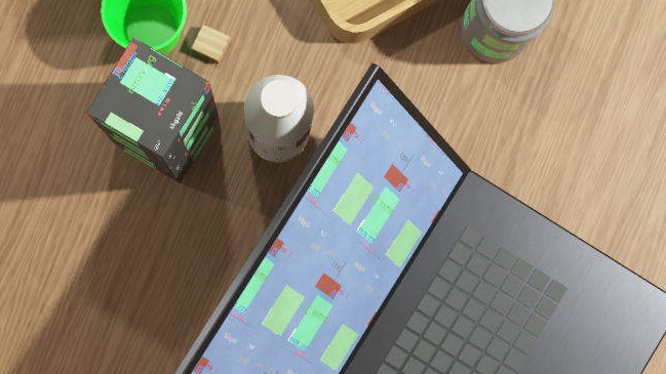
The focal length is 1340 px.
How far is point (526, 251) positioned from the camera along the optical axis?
4.138ft

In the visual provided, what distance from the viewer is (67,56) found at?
4.173 ft

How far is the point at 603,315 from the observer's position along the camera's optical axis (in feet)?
4.129

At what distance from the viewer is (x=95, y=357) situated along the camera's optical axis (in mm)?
1245

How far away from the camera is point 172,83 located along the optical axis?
1.070 m

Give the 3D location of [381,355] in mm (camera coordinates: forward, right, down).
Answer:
(1245, 45, 157)

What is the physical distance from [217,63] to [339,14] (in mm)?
126

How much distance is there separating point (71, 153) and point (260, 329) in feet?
0.936

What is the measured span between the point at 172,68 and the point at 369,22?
9.37 inches

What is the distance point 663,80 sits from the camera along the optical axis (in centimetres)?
129.6

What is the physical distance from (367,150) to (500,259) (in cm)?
21.2

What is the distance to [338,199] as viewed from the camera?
1.118 metres

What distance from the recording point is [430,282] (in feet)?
4.115

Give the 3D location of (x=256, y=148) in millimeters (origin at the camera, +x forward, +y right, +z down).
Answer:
(1230, -71, -36)
